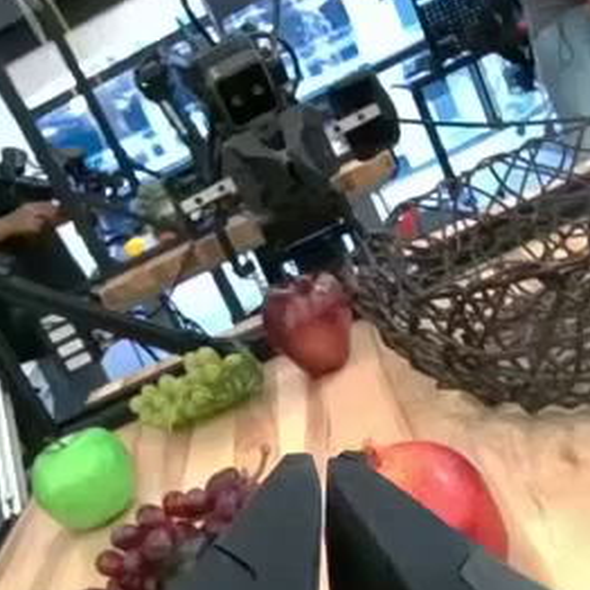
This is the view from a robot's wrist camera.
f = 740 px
If a pan meant to centre the green apple at <84, 474> went the wrong way, which edge of the view would the green apple at <84, 474> drift toward, right or left?
Answer: left
Reading the picture upward from its lower edge, which comes last, the red apple at <305, 307> or the green apple at <84, 474>?
Answer: the red apple
Tapping the green apple at <84, 474> on its right edge sends it which way, toward the centre or away from the centre of the image?
Answer: away from the centre
